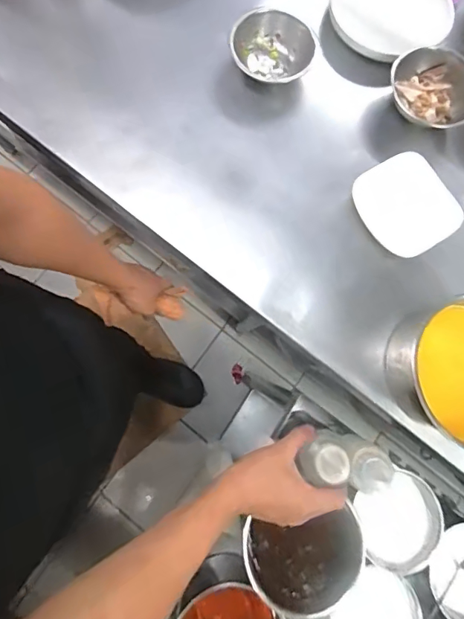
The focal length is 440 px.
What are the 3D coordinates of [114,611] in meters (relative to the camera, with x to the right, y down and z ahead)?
(-0.093, 0.225, 0.399)

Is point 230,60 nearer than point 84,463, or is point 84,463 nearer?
point 84,463

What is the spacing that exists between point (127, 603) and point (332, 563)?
361 millimetres

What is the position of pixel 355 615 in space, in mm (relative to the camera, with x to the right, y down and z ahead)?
(171, 405, 718)

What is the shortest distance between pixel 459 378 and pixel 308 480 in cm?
25.4

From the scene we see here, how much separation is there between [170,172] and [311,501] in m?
0.52

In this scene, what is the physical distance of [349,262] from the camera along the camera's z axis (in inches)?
27.82

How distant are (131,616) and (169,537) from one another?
0.07 meters

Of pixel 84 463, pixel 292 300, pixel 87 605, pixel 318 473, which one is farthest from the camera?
pixel 292 300

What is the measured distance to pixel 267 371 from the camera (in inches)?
59.53

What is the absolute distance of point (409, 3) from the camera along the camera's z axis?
733mm

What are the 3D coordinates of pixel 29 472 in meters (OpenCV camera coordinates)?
(-0.260, 0.196, 0.612)

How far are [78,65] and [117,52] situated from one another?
76 mm

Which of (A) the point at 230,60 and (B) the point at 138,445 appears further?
(B) the point at 138,445

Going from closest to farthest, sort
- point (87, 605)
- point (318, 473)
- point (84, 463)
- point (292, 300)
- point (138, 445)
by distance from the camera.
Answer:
point (87, 605)
point (318, 473)
point (84, 463)
point (292, 300)
point (138, 445)

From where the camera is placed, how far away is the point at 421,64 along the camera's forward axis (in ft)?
2.27

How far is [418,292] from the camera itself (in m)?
0.70

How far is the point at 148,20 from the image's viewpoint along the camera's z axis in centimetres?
72.9

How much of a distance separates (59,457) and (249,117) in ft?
1.95

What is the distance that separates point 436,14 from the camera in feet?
2.42

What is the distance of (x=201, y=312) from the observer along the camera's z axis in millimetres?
1519

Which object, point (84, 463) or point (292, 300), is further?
point (292, 300)

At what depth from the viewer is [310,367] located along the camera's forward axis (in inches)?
45.49
